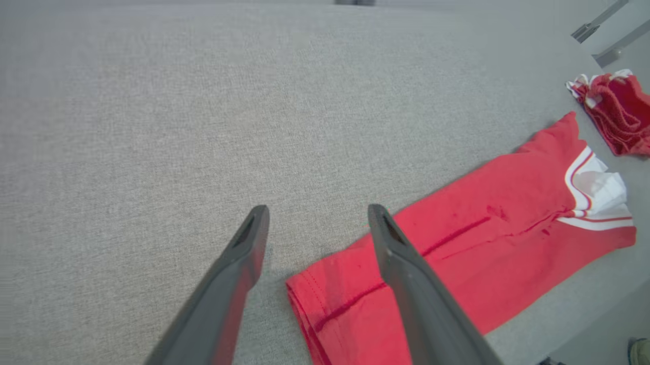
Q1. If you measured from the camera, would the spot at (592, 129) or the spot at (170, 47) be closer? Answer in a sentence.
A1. Of the spot at (592, 129) and the spot at (170, 47), the one in front from the camera's view is the spot at (170, 47).

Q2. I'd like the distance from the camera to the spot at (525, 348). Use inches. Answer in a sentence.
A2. In camera coordinates, the spot at (525, 348) has a depth of 9.1 inches.

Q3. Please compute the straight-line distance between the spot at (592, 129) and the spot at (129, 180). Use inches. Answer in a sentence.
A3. The straight-line distance between the spot at (592, 129) and the spot at (129, 180) is 23.5 inches.

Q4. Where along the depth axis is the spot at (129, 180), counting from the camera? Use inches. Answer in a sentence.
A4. As far as I can tell, the spot at (129, 180) is 7.6 inches from the camera.

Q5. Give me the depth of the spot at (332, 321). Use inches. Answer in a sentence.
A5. The range from the camera to the spot at (332, 321) is 6.9 inches.

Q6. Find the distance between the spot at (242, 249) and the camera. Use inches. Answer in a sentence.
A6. The distance between the lens and the spot at (242, 249) is 3.1 inches.

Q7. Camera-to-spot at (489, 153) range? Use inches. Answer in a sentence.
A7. Seen from the camera, the spot at (489, 153) lies at a depth of 11.1 inches.

